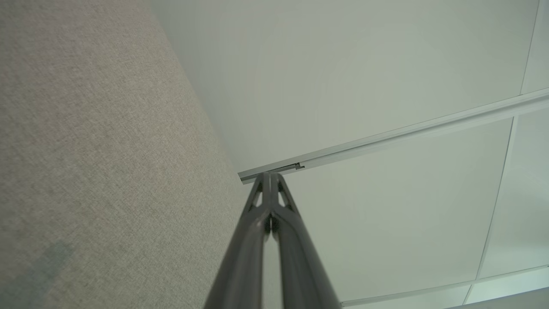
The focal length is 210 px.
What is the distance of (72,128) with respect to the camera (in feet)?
0.498

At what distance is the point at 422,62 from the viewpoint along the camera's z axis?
2.011 ft

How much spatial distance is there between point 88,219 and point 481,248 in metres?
1.521

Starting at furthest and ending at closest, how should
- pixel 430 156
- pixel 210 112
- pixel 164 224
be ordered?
pixel 430 156
pixel 210 112
pixel 164 224

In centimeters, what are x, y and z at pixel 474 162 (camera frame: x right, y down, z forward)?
(76.9, -0.8, 78.0)

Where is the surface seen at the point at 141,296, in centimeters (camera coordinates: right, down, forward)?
(-10.9, 10.9, 16.7)

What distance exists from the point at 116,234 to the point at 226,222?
0.186 metres

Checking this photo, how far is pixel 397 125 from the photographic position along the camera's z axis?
717mm

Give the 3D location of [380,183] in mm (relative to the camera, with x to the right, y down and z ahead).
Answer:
(429, 81, 845)

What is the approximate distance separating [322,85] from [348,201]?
1.644 feet

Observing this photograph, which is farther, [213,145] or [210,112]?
[210,112]

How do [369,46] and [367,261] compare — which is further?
[367,261]

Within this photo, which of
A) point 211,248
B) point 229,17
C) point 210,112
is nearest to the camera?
point 211,248

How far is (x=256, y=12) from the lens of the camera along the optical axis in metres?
0.559

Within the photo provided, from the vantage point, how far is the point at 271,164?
808 millimetres

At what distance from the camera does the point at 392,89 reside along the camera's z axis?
65.6cm

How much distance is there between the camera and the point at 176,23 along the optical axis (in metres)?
0.571

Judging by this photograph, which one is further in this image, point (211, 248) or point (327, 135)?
point (327, 135)

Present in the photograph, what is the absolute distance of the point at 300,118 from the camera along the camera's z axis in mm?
711

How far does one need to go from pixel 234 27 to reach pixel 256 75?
0.139 meters

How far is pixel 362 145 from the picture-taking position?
762 mm

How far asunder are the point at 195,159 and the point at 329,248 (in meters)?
0.931

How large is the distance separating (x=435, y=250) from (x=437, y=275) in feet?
0.748
